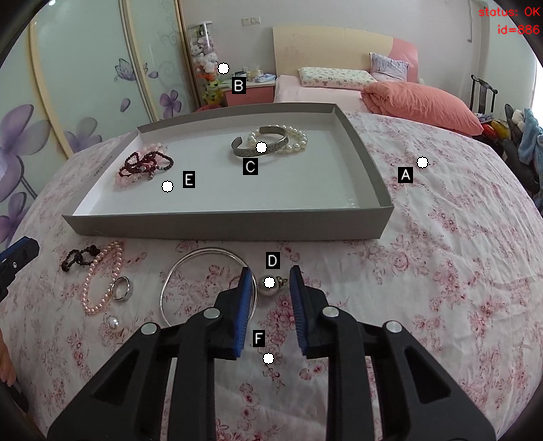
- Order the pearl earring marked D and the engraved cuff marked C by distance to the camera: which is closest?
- That would be the pearl earring.
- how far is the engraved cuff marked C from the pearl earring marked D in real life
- Straight line: 144mm.
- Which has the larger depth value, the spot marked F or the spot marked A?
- The more distant is the spot marked A.
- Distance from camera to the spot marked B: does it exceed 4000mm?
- No
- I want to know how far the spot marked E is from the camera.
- The spot marked E sits about 206mm away.
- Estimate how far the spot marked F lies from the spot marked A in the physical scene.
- 265mm or so.
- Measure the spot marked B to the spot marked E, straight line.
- Roughly 2104mm.
